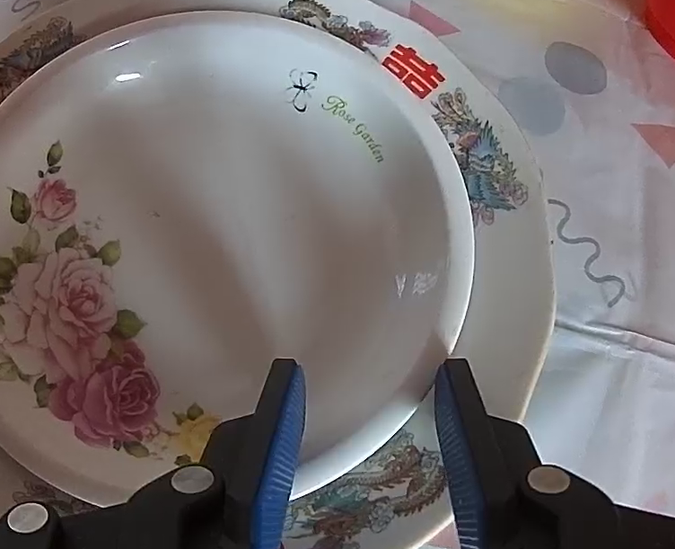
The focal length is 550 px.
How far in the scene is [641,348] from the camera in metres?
0.172

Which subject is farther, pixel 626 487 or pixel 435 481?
pixel 626 487

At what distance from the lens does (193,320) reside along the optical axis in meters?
0.153

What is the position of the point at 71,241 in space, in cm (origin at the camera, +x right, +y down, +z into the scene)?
(-8.2, -0.9, 15.7)

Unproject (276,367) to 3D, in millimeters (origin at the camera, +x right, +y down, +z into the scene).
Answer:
(-13, 20, 118)

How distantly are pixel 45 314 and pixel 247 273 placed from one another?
62mm

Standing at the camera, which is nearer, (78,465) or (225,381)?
(78,465)

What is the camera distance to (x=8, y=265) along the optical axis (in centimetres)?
14.7

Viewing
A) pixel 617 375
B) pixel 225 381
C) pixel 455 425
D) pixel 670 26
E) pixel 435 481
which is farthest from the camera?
pixel 670 26

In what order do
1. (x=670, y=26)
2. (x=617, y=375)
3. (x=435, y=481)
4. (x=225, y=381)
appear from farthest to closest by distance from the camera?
(x=670, y=26)
(x=617, y=375)
(x=225, y=381)
(x=435, y=481)

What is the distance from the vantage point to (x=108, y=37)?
162mm

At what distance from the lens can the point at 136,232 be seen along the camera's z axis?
161 mm

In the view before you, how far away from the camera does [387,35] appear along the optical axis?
0.173m

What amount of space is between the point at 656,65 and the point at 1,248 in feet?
0.960

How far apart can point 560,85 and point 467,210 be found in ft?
0.368

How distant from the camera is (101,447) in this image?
0.129 meters

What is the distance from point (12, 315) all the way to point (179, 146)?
76mm

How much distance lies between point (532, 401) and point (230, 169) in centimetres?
12.0

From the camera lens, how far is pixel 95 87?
16.5 cm

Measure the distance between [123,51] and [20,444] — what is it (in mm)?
125

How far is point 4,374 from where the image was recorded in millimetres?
128

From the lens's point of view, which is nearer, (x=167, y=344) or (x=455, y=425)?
(x=455, y=425)

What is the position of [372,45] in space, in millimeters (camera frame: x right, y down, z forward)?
(11, -76, 174)
